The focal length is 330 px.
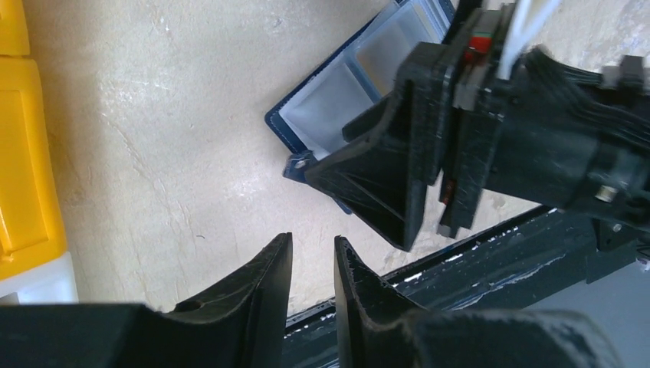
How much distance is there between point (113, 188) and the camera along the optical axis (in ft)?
0.776

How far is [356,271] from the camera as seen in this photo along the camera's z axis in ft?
0.324

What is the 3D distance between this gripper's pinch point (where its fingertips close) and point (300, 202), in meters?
0.127

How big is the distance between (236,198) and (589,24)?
0.322 m

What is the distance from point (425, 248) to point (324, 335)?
0.134 m

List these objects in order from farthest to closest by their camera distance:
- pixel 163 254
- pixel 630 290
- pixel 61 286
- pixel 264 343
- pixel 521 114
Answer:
pixel 630 290, pixel 163 254, pixel 61 286, pixel 521 114, pixel 264 343

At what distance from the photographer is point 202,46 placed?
8.49 inches

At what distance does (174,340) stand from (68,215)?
26.4 centimetres

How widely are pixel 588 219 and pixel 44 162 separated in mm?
470

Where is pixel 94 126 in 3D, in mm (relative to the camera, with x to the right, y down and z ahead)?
(-158, -40, 219)

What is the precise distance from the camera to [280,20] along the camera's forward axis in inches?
8.65

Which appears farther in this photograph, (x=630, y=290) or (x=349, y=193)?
(x=630, y=290)

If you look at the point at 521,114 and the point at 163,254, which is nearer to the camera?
the point at 521,114

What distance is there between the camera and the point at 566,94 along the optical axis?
12.2 centimetres

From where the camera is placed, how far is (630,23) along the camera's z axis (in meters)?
0.277

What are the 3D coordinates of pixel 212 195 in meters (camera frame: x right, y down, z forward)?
(-0.091, 0.007, 0.255)

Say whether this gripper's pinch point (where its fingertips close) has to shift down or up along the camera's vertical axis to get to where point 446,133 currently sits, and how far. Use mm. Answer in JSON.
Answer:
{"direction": "up", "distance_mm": 45}

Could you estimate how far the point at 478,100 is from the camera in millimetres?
110

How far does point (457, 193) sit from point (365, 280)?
71 mm

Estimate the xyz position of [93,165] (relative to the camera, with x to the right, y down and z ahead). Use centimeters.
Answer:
(-16.6, -1.5, 22.8)

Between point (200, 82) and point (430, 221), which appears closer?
point (200, 82)

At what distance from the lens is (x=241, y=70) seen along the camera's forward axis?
0.226 metres

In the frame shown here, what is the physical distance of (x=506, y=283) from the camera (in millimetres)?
354

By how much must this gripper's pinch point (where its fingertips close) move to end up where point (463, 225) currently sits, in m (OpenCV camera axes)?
(0.070, -0.006, 0.005)

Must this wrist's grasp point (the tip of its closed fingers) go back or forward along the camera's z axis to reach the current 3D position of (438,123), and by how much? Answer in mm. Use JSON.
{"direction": "back", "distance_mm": 33}

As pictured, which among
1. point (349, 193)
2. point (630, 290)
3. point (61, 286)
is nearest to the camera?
point (349, 193)

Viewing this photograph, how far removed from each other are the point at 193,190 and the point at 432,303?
26.1 cm
